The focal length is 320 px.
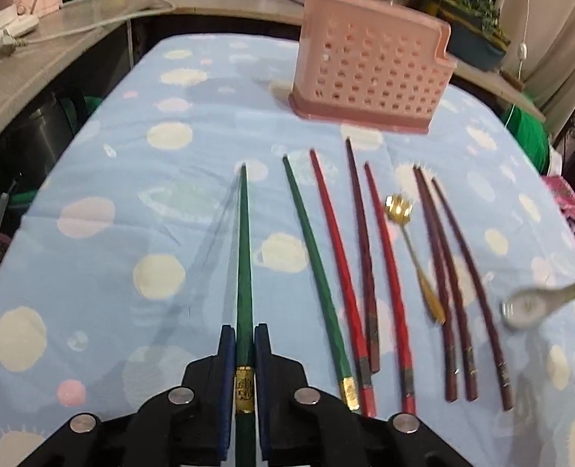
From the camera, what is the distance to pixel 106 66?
0.562 metres

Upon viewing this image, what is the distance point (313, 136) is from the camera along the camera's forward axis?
1.072 ft

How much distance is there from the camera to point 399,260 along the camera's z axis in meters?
0.247

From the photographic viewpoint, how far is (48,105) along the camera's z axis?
1.323 feet

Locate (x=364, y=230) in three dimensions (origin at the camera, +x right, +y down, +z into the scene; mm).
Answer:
(62, -3, 255)

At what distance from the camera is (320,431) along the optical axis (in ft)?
0.196

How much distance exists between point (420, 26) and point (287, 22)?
389 millimetres

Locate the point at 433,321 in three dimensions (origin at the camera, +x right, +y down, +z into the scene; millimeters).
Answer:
(112, 64, 218)

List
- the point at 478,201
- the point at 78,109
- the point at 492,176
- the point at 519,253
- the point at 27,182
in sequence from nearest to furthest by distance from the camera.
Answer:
the point at 519,253 < the point at 478,201 < the point at 492,176 < the point at 27,182 < the point at 78,109

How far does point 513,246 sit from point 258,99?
338mm

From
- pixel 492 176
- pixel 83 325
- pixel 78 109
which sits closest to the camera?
pixel 83 325

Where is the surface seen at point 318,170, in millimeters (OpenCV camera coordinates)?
(29, -58, 291)

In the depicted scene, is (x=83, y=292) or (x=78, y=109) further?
(x=78, y=109)

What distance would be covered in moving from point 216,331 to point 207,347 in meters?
0.012

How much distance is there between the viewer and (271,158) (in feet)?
0.958

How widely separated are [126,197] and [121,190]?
0.033 ft

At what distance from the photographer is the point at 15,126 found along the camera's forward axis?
0.358 m

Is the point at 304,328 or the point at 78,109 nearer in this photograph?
the point at 304,328

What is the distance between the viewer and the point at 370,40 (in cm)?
27.6

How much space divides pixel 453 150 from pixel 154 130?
365mm

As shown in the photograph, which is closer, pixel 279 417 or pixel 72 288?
pixel 279 417

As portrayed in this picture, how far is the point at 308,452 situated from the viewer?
0.060 meters

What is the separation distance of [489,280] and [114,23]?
56.9cm
